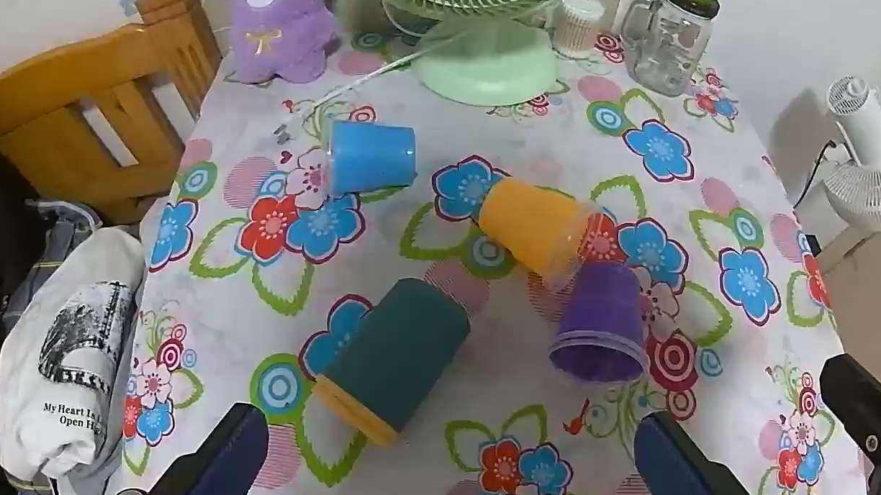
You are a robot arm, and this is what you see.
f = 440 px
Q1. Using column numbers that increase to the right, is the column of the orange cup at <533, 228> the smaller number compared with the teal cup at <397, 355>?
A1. no

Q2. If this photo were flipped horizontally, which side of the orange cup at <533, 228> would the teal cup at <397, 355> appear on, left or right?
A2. right

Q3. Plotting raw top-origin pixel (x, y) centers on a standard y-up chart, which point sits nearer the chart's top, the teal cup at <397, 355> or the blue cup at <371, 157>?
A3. the teal cup

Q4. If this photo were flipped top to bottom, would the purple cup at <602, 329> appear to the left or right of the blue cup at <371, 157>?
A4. right

